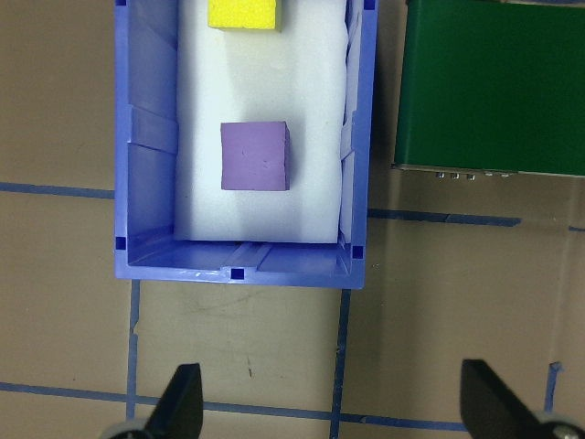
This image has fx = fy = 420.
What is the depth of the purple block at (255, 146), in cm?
37.1
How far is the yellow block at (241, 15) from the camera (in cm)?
35.4
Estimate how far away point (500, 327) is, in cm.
46.6
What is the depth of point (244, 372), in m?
0.485
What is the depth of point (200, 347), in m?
0.485
